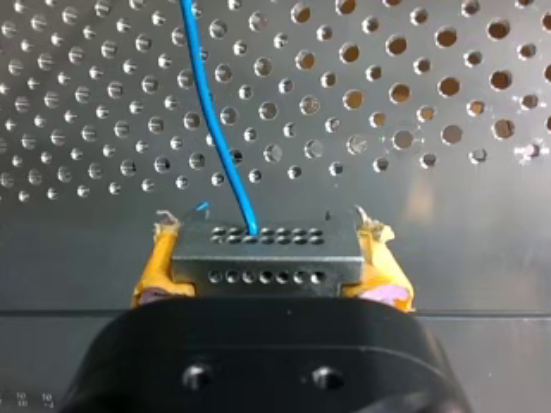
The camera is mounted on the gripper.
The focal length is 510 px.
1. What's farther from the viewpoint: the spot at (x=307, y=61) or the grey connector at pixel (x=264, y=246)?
I'd go with the spot at (x=307, y=61).
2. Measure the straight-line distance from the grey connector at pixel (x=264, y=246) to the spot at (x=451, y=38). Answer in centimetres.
~14.8 cm
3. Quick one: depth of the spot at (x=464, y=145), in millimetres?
I'd say 221 mm.
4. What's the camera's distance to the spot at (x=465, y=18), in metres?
I'd say 0.214 m.
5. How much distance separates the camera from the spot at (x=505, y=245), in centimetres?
22.3 cm or so.
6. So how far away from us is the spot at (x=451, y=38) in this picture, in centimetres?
Looks like 21.8 cm.
